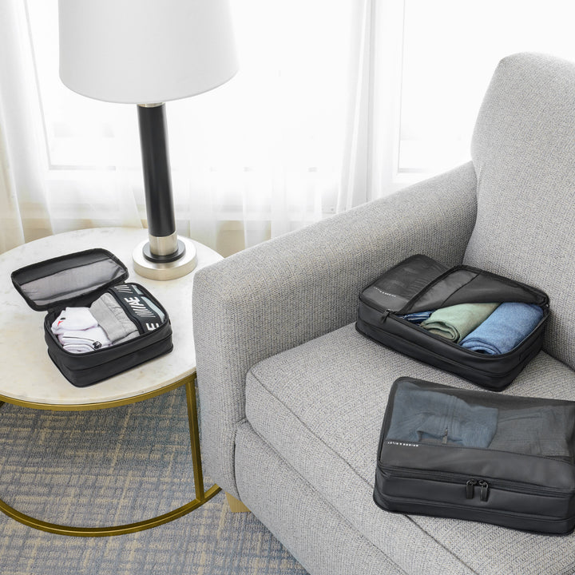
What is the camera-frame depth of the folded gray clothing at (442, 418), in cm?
121.4
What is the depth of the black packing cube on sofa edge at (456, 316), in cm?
146.3
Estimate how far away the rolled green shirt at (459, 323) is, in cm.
141.8
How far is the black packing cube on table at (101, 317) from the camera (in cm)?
162.0
